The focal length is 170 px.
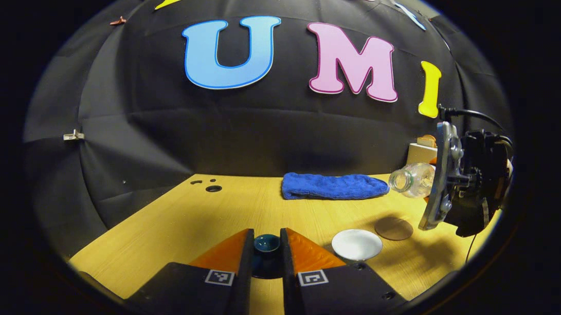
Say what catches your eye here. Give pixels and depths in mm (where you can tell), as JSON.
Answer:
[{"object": "white teacup", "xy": [357, 244]}, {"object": "clear water bottle", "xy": [412, 179]}, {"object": "small pale box", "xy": [421, 152]}, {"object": "folded blue towel", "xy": [335, 185], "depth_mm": 535}, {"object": "dark teal teacup lid", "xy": [266, 244], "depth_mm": 117}, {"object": "round brown coaster", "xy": [393, 229], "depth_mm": 268}]

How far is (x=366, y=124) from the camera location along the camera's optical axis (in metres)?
0.521

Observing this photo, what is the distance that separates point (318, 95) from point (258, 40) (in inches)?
10.81

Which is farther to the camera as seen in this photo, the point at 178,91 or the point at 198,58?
the point at 178,91

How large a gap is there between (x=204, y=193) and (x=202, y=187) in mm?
63

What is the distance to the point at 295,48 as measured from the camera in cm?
41.2

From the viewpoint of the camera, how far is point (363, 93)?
0.474 metres

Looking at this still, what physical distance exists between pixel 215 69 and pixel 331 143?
0.466 meters

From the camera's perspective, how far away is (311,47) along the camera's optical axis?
0.409m

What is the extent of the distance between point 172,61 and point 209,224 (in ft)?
1.850

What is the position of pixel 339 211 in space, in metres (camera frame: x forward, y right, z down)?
(0.395, 0.155, 0.159)

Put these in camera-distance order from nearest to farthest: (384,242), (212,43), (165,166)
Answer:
(384,242), (212,43), (165,166)

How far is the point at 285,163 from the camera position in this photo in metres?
0.597

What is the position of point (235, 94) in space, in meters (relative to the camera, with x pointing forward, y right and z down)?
(0.467, -0.136, -0.220)

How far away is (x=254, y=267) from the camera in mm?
97

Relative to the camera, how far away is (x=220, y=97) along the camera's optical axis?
0.465 m

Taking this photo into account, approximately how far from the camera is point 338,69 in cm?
44.1

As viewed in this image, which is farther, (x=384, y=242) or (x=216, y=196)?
(x=216, y=196)
